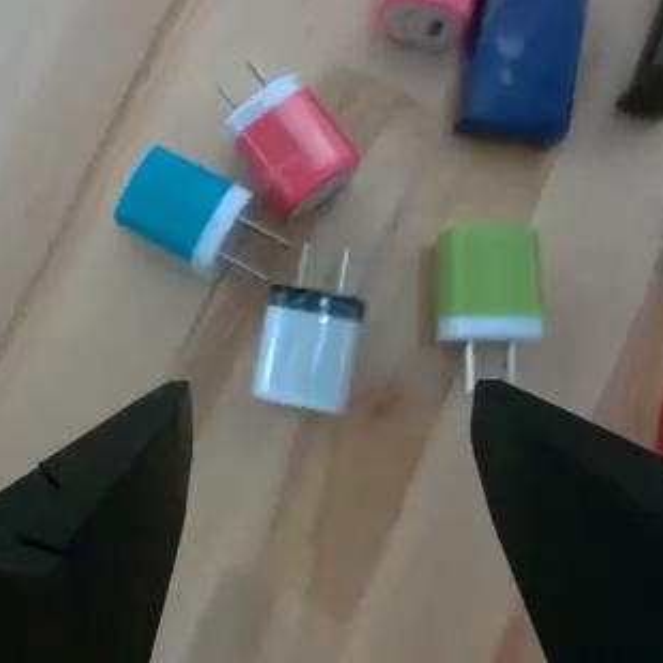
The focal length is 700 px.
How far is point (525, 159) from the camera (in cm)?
23.3
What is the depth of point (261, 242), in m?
0.231
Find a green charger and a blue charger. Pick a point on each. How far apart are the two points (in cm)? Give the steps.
Green charger: at (488, 253), depth ≈ 20.0 cm
Blue charger: at (516, 99), depth ≈ 21.6 cm
Difference across the image ≈ 5.1 cm
Depth difference = 21.6 - 20.0 = 1.6 cm
Total distance = √(difference across the image² + depth difference²) = √(5.1² + 1.6²) = 5.3 cm
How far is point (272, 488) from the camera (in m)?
0.221
